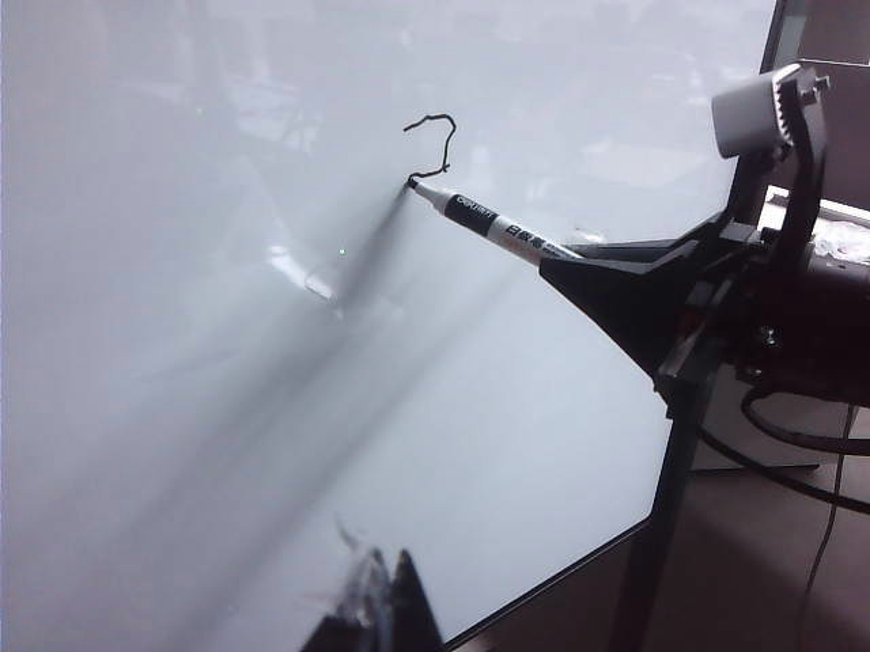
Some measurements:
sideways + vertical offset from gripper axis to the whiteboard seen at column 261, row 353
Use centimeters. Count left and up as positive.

(+9.1, -9.2)

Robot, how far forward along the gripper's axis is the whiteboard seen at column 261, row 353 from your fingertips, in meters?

0.215

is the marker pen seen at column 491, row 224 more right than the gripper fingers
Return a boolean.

True

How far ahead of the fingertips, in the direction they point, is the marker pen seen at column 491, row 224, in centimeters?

24.6

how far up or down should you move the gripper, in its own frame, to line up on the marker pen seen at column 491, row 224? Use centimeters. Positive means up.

-3.1

